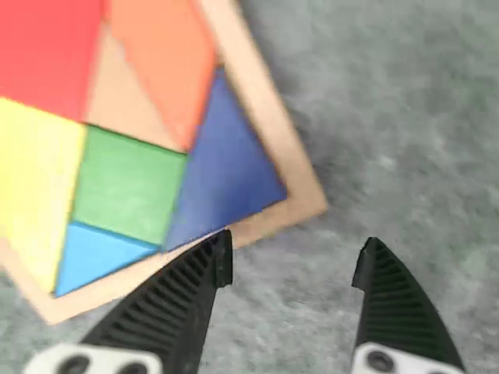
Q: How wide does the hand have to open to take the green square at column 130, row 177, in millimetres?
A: Somewhere near 35 millimetres.
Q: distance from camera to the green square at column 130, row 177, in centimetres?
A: It's about 12.4 centimetres away.
